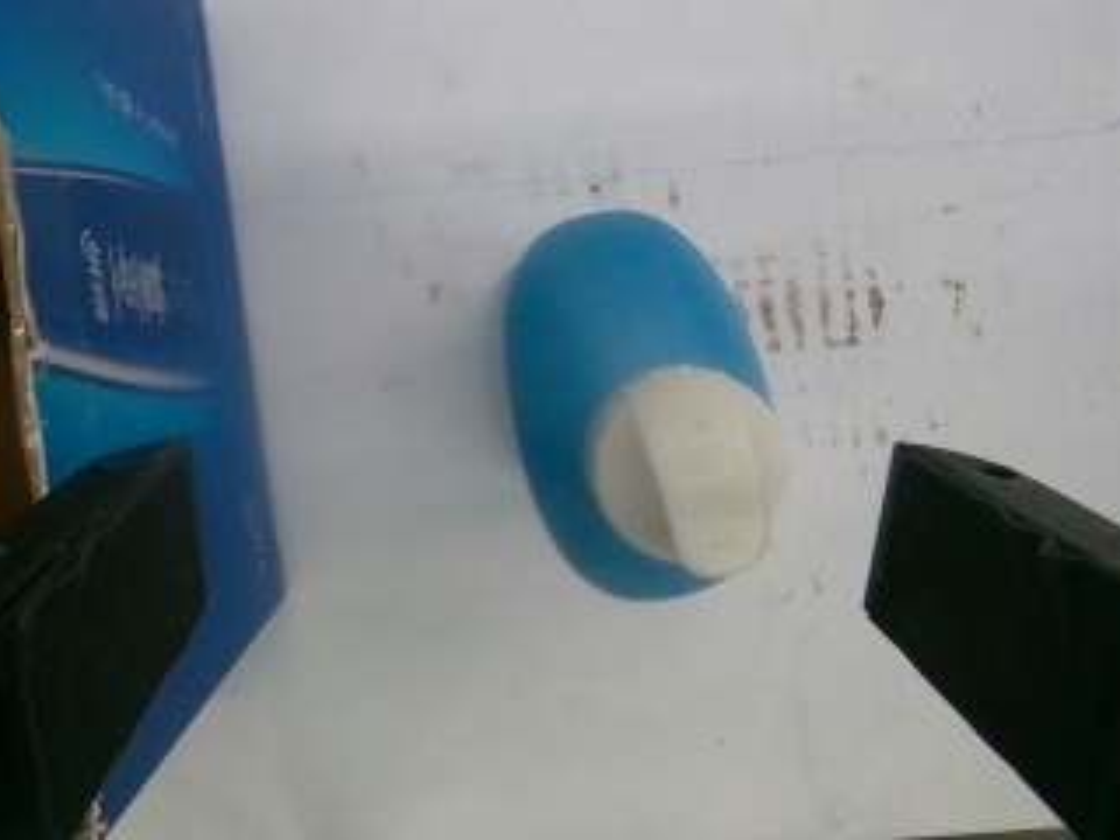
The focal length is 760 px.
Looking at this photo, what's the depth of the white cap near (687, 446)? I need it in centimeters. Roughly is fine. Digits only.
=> 12
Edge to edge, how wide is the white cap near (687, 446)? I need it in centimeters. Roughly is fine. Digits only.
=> 3
